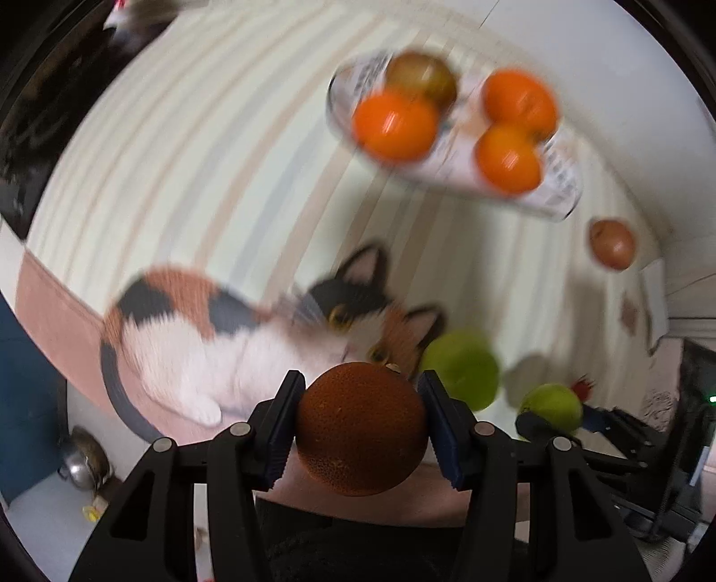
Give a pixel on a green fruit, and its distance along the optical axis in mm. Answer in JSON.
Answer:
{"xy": [463, 366], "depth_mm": 168}

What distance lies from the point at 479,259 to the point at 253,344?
203 millimetres

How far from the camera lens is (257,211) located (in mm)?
200

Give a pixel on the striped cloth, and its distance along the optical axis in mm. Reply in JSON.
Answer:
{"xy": [215, 148], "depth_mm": 193}

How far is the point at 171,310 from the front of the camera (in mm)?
187

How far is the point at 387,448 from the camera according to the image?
0.085m

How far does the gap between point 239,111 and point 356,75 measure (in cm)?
11.6

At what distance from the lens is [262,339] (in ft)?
0.652

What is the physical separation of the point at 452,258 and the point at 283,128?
0.625ft

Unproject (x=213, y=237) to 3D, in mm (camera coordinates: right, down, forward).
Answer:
(-118, -53, 194)

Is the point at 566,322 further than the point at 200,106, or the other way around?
the point at 566,322

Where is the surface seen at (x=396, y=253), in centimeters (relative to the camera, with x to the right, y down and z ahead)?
(3.0, -4.0, 21.6)

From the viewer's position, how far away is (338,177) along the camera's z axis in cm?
21.0

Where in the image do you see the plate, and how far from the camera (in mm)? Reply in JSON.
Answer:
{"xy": [559, 192], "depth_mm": 226}

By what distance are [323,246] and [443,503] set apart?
278mm

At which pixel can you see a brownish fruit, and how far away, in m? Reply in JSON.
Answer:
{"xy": [420, 80], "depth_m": 0.158}

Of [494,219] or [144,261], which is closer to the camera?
[144,261]

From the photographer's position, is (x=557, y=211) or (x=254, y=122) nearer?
(x=254, y=122)

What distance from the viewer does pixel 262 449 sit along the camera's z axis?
0.069 metres

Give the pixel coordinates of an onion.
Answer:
(612, 244)

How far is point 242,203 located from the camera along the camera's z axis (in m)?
0.198

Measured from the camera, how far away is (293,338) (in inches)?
7.97

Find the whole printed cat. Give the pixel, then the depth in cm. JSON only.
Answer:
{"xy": [251, 331], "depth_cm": 19.7}
